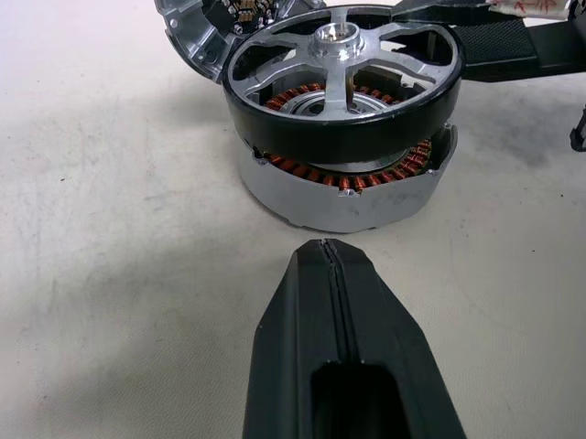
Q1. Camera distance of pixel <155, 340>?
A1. I'd say 4.6 inches.

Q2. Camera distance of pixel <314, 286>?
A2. I'd say 2.8 inches.

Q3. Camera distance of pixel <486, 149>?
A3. I'd say 7.3 inches.

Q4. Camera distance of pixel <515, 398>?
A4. I'd say 4.2 inches.

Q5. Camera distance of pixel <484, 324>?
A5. I'd say 4.8 inches.

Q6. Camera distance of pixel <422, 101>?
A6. I'd say 4.1 inches.

